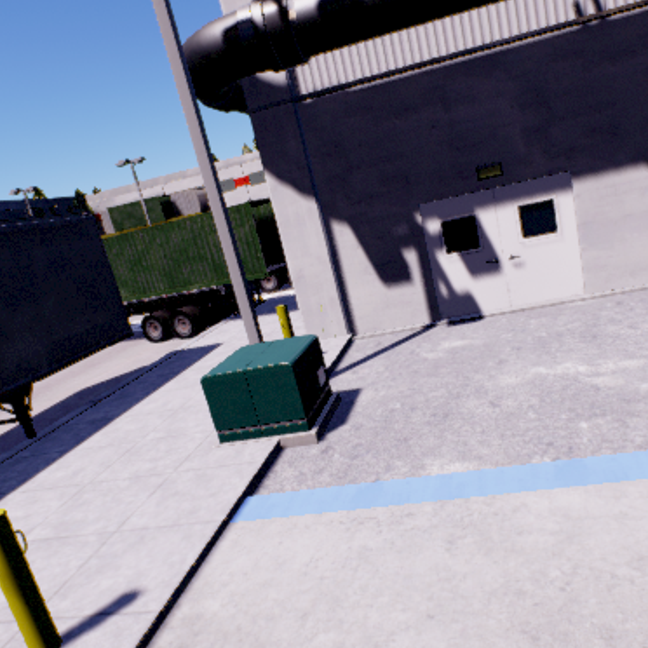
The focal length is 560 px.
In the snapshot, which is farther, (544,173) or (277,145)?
(277,145)

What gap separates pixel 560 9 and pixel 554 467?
8.77 m

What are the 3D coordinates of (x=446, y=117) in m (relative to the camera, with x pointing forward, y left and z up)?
(10.88, -2.44, 4.01)

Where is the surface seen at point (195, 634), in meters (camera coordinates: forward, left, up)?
(4.27, 0.96, -2.39)

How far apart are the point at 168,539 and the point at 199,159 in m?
5.40

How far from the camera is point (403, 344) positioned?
36.2 feet

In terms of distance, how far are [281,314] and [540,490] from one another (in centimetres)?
654

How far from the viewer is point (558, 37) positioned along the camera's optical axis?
1009cm

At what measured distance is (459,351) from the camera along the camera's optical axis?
31.8 feet

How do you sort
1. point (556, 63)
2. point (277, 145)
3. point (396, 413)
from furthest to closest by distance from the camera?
point (277, 145), point (556, 63), point (396, 413)

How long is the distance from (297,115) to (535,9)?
190 inches

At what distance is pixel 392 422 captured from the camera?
7.37 metres

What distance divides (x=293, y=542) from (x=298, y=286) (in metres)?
7.67

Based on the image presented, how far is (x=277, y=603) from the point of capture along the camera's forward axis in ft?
14.3

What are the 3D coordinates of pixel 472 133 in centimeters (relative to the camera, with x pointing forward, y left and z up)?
(1084, -295, 371)

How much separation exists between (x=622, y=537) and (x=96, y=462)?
22.9ft

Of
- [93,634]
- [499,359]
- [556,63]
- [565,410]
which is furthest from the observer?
[556,63]

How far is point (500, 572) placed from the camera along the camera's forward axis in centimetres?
403

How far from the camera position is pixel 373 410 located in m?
7.97

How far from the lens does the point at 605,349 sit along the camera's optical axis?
8.03 metres

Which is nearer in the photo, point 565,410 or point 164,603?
point 164,603

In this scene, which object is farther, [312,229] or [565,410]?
[312,229]

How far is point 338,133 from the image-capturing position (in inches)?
451
